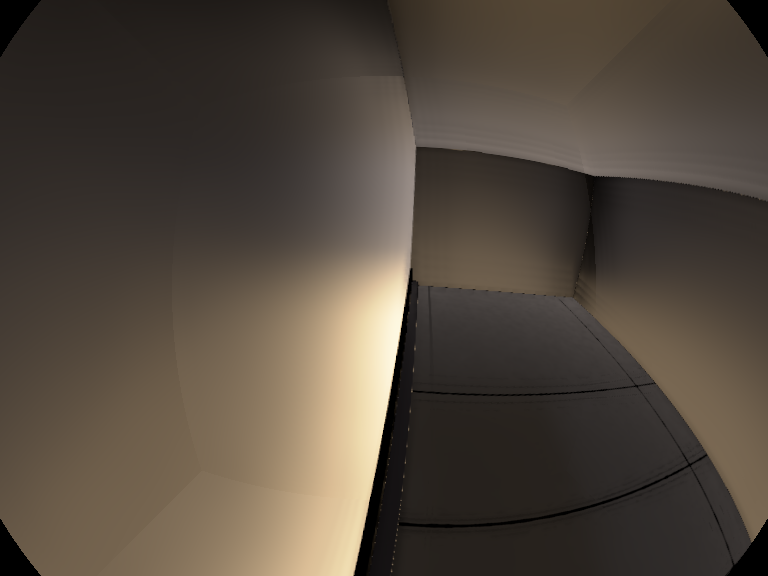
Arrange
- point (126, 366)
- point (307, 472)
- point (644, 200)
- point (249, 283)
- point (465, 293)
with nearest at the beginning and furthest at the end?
point (126, 366), point (249, 283), point (307, 472), point (644, 200), point (465, 293)

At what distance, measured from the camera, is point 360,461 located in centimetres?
25.9

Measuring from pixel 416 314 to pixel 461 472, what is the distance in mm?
803

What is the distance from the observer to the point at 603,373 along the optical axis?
0.832 metres

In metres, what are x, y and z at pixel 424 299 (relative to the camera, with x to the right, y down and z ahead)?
(0.228, 0.065, 1.506)

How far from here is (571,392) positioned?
765 millimetres

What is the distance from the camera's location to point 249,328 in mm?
64

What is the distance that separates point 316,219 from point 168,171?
0.241ft

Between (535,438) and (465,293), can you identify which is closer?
(535,438)

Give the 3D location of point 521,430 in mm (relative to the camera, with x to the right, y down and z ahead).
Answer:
(405, 420, 647)

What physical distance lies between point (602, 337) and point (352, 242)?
4.996ft

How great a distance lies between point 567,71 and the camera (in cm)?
25.7

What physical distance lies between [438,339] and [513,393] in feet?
1.348

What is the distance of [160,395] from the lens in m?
0.033

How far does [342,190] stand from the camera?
0.444 ft

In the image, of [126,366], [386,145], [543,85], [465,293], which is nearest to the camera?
[126,366]

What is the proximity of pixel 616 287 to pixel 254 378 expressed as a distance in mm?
1670

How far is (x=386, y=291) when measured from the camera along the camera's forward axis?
0.392m

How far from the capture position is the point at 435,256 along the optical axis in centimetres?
162.1

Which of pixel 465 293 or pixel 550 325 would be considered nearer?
pixel 550 325

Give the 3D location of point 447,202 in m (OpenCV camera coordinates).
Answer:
(0.370, -0.498, 1.490)

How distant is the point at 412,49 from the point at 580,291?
1.783 meters

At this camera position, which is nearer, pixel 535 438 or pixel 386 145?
pixel 386 145
